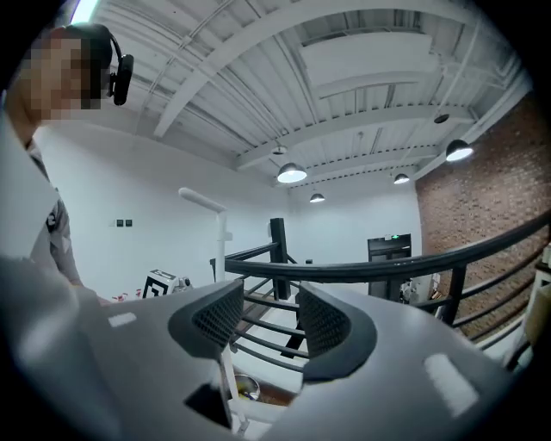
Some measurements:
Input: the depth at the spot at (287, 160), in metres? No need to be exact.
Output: 3.52 metres
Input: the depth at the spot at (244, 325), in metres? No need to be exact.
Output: 1.13 metres
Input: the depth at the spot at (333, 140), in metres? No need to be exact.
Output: 2.63 metres
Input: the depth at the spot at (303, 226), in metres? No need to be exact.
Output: 5.85 metres
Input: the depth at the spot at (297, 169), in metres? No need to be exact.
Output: 1.93 metres
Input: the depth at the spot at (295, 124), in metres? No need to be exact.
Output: 2.11 metres
